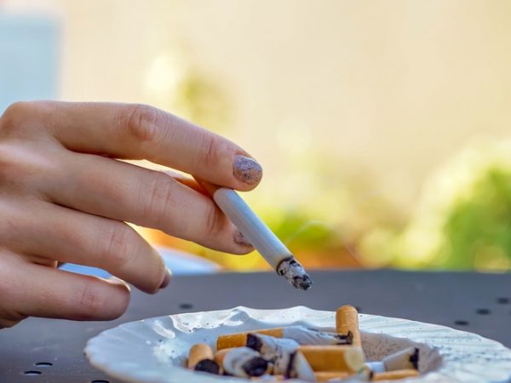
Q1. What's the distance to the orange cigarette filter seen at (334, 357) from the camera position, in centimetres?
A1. 46.8 cm

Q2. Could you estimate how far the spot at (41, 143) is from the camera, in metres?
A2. 0.557 m

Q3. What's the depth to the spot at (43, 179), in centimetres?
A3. 54.6 cm

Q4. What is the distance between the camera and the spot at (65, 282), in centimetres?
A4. 55.6 cm

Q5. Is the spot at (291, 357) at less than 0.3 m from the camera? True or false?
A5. False

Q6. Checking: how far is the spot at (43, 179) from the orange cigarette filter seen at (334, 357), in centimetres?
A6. 14.3 cm

